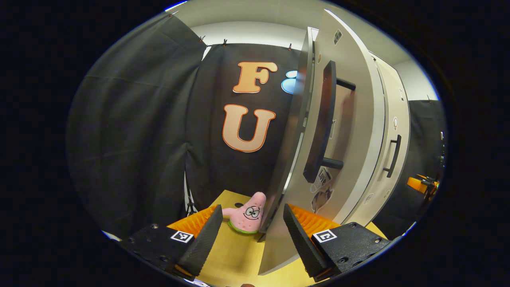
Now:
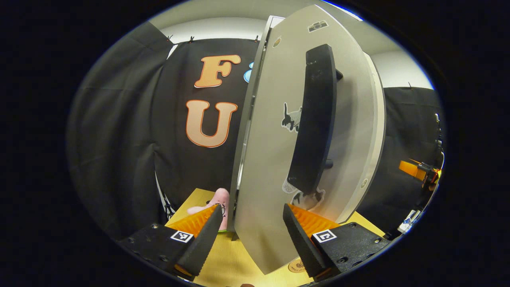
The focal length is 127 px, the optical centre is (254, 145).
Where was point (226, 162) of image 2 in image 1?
[263, 168]
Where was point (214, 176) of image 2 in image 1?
[247, 180]
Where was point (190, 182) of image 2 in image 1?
[219, 184]
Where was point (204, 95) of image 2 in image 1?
[242, 100]
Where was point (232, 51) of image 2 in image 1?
[267, 58]
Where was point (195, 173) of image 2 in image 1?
[227, 175]
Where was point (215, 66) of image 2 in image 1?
[253, 72]
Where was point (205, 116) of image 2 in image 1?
[243, 121]
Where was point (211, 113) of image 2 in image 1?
[249, 118]
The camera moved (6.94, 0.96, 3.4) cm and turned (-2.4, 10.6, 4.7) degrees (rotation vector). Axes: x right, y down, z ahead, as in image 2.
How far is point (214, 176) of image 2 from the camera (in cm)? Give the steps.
Same point in image 1: (247, 180)
Lens distortion: too large to triangulate
Depth ≈ 76.6 cm
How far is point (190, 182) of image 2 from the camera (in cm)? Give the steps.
Same point in image 1: (219, 184)
Lens distortion: too large to triangulate
Depth ≈ 76.3 cm
